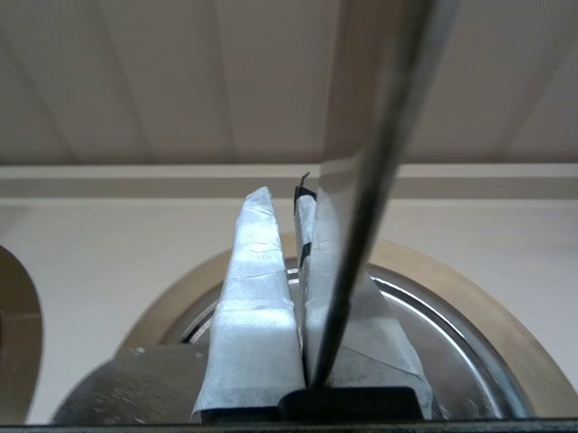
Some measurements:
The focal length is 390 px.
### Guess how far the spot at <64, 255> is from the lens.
~31.5 cm

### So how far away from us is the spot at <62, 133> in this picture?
~33.1 cm

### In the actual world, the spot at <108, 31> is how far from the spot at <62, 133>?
~11.6 cm

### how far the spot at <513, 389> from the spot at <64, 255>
~34.5 cm

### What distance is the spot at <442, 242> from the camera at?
~32.6 cm

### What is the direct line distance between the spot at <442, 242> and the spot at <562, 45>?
~15.7 cm

